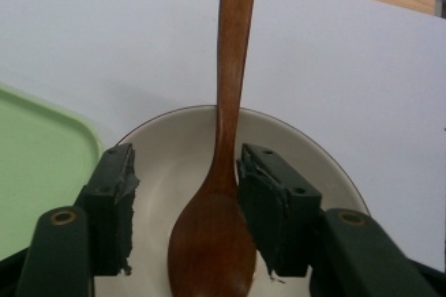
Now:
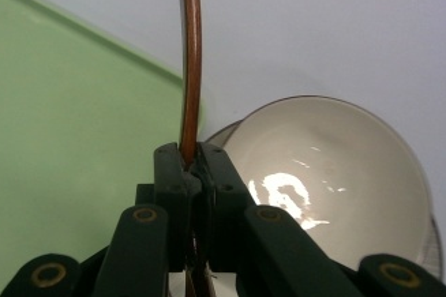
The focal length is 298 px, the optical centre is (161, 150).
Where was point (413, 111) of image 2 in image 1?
[336, 136]
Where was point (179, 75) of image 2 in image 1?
[74, 118]
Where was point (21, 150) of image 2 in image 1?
out of view
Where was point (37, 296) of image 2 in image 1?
on the gripper
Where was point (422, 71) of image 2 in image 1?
[333, 98]
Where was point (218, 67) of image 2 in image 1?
[123, 108]
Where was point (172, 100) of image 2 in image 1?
[68, 146]
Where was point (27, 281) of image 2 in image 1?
on the gripper
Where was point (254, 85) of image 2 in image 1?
hidden
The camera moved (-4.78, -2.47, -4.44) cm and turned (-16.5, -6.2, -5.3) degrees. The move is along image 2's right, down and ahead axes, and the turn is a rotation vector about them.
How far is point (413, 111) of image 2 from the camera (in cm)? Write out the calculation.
In image 1: (336, 136)
Lens distortion: small
With the camera's turn undone = (336, 136) rotated by (16.5, 6.2, 5.3) degrees = (398, 62)
Disparity in y = 62 - 111 = -49 px
Pixels from centre = 62 - 150 = -88 px
Depth = (focal length × move down - pixels from centre × move ahead) / disparity = (298 × (-2.47) - (-88) × (-4.44)) / (-49) = (-736.06 - 390.72) / (-49) = -1126.78 / (-49) = 23.0 cm
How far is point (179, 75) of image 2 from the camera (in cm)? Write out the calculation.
In image 1: (74, 118)
Lens distortion: small
With the camera's turn undone = (74, 118) rotated by (16.5, 6.2, 5.3) degrees = (110, 21)
Disparity in x = 110 - 179 = -69 px
Pixels from centre = 110 - 161 = -51 px
Depth = (focal length × move right - pixels from centre × move ahead) / disparity = (298 × (-4.78) - (-51) × (-4.44)) / (-69) = (-1424.44 - 226.44) / (-69) = -1650.88 / (-69) = 23.9 cm
